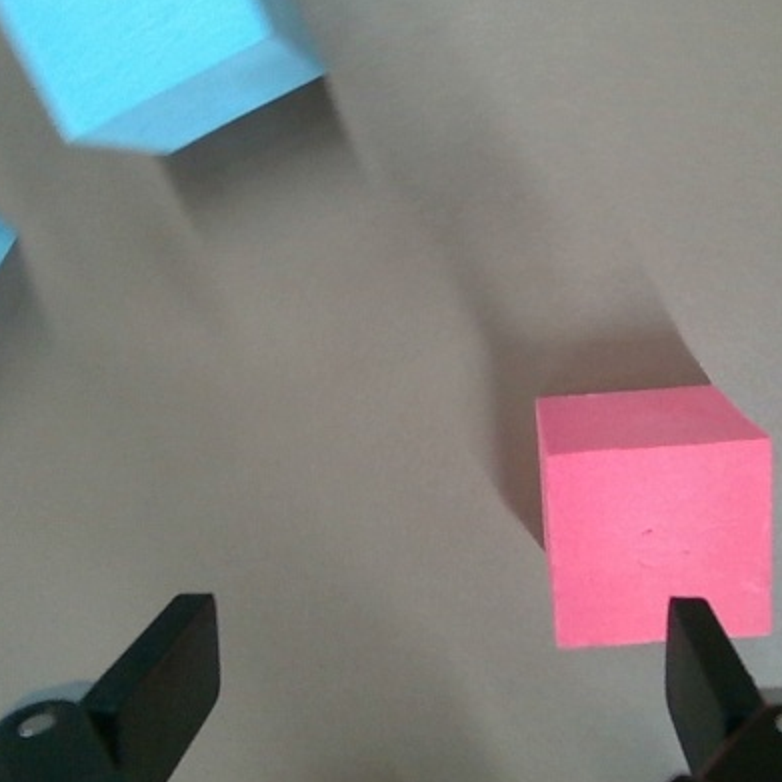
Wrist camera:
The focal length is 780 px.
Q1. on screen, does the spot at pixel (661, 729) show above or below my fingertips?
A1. Below

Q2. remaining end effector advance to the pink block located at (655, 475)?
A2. 5.1 centimetres

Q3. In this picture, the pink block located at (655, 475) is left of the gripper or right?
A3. Right

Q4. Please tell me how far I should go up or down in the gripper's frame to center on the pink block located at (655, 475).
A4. 2.3 centimetres up

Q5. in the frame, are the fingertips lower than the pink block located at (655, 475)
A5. Yes

